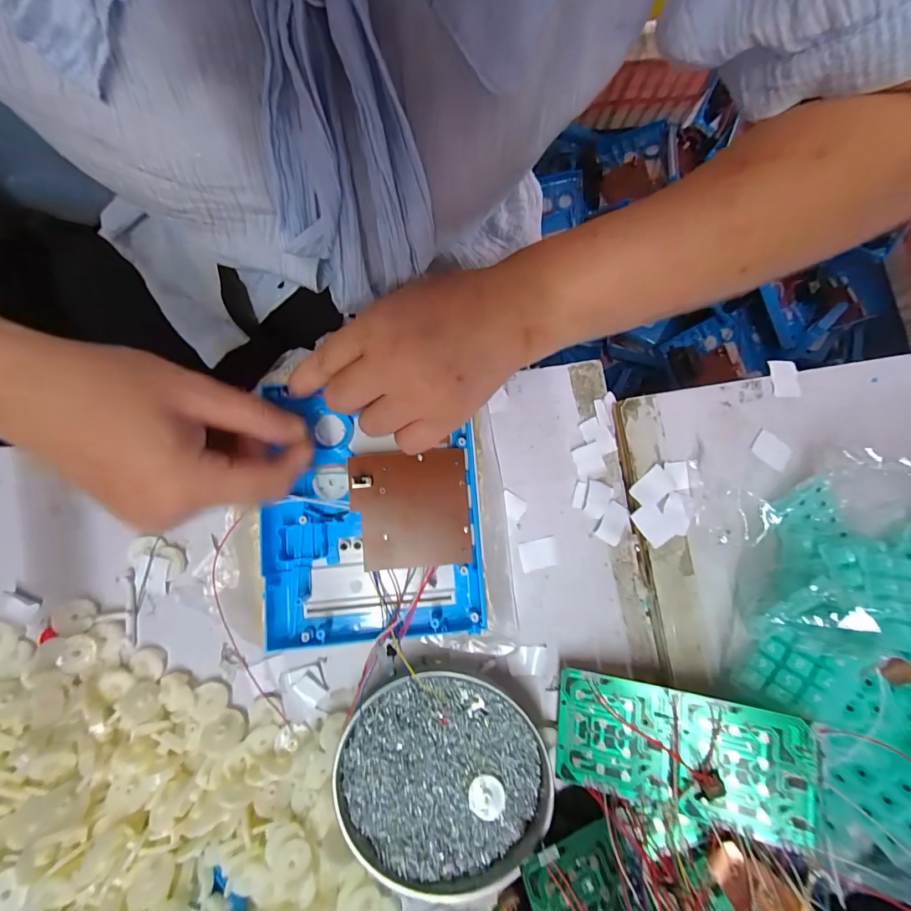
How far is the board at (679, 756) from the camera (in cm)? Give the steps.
Edge pixels: (557, 727), (818, 787)
Actual size ≈ 16.9 cm
Size in pixels = √((818 − 557)² + (787 − 727)²) = 268 px
Focal length ≈ 410 px
Depth = focal length × actual size / size in pixels = 410 × 16.9 / 268 = 25.9 cm
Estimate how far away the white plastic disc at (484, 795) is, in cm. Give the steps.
Edge pixels: (486, 774), (487, 822)
Actual size ≈ 3.2 cm
Size in pixels = √((487 − 486)² + (822 − 774)²) = 48 px
Depth = focal length × actual size / size in pixels = 410 × 3.2 / 48 = 27.3 cm
